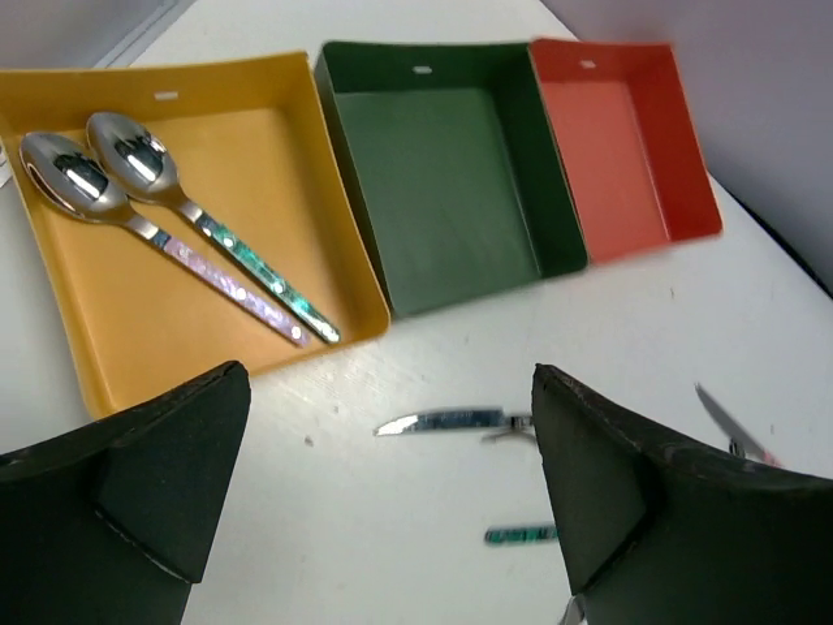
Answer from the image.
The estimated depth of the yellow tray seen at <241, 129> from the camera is 37.5 cm.
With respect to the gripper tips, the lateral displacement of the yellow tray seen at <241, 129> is 11.9 cm to the left.
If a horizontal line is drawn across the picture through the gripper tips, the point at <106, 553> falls below it.
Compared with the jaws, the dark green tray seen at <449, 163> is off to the right.
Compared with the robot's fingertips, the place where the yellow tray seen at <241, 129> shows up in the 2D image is higher.
